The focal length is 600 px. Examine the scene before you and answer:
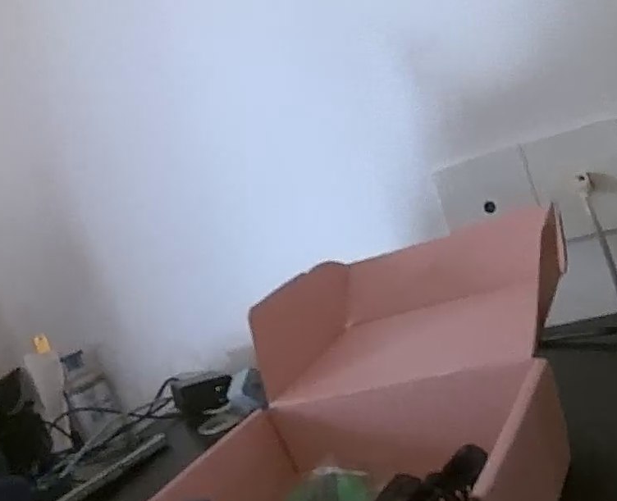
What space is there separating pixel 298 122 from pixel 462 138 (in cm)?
16.8

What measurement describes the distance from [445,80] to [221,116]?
24.9 centimetres

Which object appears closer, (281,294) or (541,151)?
(281,294)

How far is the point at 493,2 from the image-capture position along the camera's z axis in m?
0.481

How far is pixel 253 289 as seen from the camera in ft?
2.199

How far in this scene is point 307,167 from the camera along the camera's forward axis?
1.992 feet

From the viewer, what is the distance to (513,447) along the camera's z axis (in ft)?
0.644

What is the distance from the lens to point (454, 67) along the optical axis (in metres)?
0.510

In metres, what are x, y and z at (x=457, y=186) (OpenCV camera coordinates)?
(0.129, -0.058, 0.525)

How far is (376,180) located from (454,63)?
133 millimetres

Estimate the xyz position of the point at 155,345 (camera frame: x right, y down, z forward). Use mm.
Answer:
(-202, 118, 774)

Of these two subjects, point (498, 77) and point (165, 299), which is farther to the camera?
point (165, 299)

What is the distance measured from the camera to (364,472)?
1.032 feet

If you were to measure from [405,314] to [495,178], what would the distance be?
0.169m

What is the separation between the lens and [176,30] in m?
0.660

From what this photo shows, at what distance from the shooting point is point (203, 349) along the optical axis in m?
0.730

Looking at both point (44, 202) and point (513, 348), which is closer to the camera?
point (513, 348)
